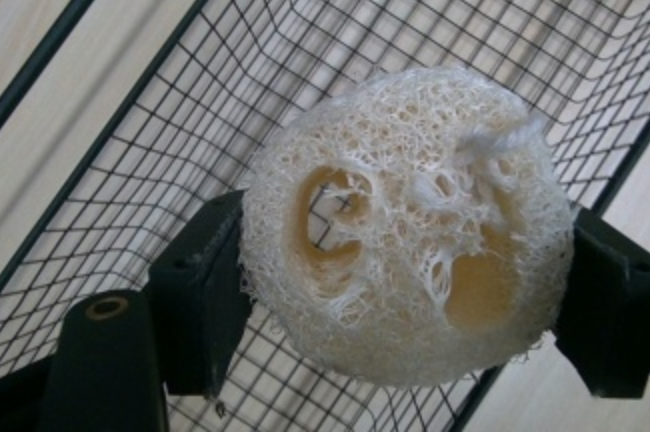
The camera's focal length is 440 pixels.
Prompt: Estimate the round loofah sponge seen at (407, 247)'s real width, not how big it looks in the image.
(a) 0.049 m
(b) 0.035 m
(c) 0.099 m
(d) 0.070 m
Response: (a)

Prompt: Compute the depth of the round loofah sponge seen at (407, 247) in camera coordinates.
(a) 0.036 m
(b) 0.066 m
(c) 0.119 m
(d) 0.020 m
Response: (b)

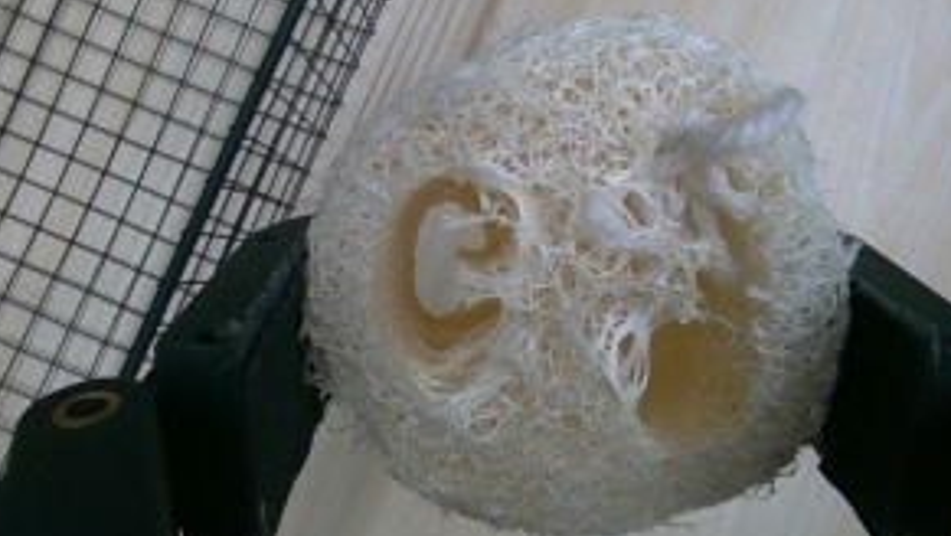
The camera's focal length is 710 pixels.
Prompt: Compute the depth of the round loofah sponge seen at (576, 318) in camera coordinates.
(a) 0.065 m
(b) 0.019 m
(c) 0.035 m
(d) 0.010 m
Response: (a)

